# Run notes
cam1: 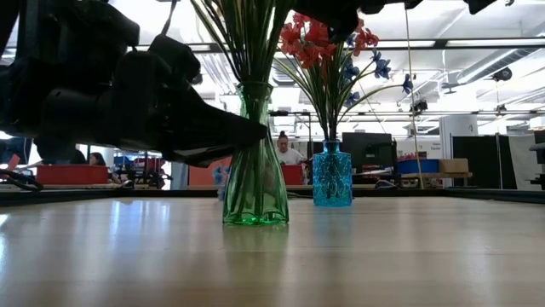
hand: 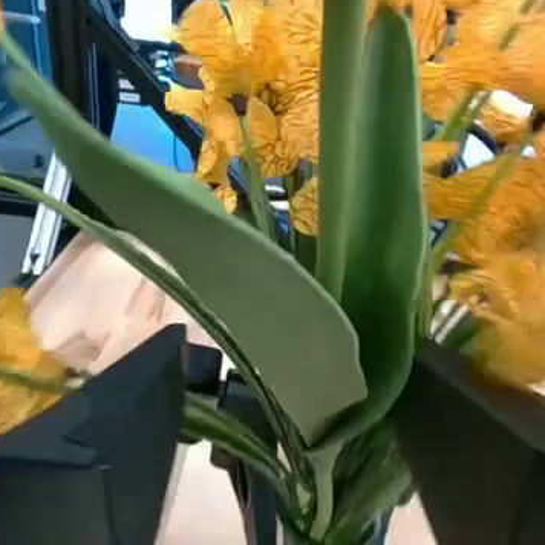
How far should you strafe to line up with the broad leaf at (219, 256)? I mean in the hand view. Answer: 0.014 m left, more or less.
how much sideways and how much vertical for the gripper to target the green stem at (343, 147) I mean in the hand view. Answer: Go 0.003 m right and 0.046 m up.
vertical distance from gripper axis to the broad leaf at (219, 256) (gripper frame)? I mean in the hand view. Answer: Go 0.035 m up.
